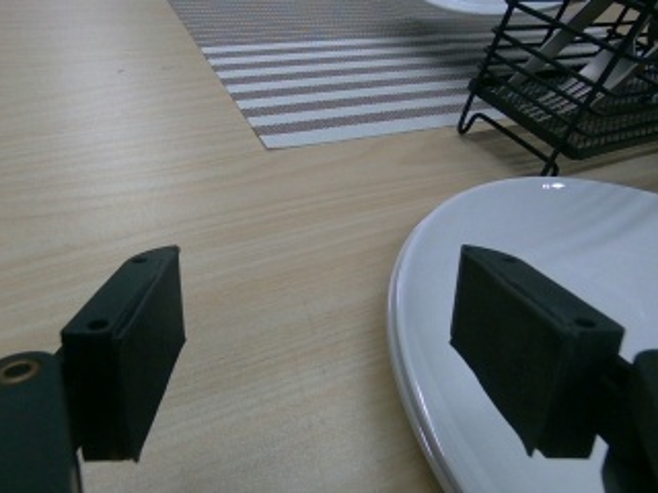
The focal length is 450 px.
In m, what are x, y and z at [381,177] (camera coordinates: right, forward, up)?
(0.027, 0.242, 0.037)

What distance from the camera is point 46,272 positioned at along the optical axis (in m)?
0.16

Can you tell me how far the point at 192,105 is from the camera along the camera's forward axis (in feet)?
0.88

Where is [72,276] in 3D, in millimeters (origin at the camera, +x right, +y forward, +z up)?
(-98, 162, -11)

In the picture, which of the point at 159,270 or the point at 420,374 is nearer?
the point at 159,270

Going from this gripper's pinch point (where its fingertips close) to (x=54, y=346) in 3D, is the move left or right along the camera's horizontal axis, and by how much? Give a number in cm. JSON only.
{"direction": "left", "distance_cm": 8.9}

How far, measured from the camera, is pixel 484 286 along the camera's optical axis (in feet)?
0.30

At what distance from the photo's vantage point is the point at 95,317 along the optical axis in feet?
0.22

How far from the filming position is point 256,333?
15.8 cm

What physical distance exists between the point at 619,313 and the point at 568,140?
9.0 centimetres

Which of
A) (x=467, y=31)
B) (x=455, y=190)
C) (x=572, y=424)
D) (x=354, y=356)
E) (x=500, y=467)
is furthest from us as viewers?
(x=467, y=31)

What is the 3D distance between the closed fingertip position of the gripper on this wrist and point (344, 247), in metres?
0.09

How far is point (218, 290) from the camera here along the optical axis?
0.17 meters

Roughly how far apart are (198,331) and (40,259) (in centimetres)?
7.2

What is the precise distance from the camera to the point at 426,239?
0.18 meters

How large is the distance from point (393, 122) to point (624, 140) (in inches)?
4.84

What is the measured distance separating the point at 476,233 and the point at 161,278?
145mm

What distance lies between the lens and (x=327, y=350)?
0.16m

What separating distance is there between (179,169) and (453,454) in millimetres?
174

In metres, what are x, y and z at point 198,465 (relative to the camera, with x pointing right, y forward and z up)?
(-0.037, 0.123, -0.062)

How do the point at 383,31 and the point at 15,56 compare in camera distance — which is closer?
the point at 15,56

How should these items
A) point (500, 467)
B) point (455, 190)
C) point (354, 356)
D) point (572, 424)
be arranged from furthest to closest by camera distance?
point (455, 190), point (354, 356), point (500, 467), point (572, 424)

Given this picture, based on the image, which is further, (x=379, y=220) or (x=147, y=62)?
(x=147, y=62)

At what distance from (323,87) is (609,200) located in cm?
18.6

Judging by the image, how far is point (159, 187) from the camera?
0.21 meters

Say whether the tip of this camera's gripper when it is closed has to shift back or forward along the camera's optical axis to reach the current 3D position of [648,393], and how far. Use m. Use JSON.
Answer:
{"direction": "back", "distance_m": 0.052}

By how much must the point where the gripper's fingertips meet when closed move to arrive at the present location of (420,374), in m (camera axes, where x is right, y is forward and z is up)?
(0.029, 0.021, -0.030)
